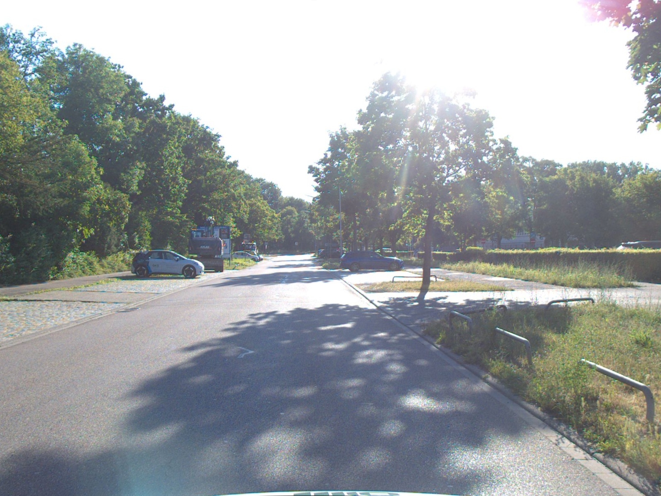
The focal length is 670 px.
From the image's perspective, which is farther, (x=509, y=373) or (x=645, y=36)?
(x=509, y=373)

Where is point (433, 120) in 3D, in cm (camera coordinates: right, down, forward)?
(411, -484, 2656)

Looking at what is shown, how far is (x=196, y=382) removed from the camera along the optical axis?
7.65 metres

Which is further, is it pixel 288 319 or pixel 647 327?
pixel 288 319

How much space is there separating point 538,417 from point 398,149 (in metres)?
19.6

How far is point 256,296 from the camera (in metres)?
22.8

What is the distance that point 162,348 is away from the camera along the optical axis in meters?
10.4

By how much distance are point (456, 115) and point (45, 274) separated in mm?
20475

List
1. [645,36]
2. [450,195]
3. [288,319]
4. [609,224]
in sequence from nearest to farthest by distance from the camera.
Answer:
1. [645,36]
2. [288,319]
3. [450,195]
4. [609,224]

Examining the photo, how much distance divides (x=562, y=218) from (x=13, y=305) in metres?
68.1

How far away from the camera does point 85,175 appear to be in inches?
1337

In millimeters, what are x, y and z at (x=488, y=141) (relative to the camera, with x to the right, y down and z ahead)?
(6262, -3997, 26528)

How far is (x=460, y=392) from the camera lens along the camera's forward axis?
730cm

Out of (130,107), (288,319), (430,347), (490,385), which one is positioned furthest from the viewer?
(130,107)

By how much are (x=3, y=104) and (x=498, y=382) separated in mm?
26763

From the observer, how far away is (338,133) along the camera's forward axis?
6353 centimetres

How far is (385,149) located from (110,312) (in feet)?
47.9

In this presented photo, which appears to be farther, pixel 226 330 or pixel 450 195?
pixel 450 195

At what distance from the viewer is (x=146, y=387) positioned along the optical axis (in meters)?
7.46

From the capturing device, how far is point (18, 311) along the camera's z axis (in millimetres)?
17596

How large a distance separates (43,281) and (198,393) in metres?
27.3

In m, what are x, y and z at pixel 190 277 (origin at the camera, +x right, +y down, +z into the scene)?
(-8.22, 1.64, 38.88)

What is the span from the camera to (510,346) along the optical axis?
9.52 m
